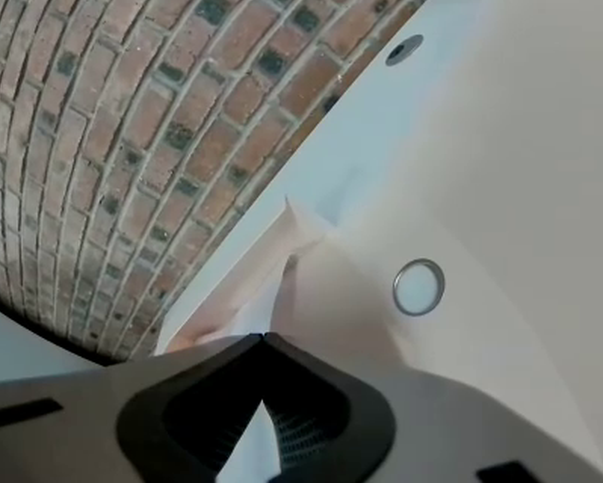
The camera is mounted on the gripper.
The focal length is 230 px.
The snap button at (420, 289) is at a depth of 11.3 cm.
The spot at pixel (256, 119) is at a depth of 32.2 cm.
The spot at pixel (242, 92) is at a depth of 29.4 cm.
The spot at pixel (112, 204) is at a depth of 33.9 cm.
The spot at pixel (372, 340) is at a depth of 12.2 cm.
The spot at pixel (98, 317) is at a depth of 50.3 cm.
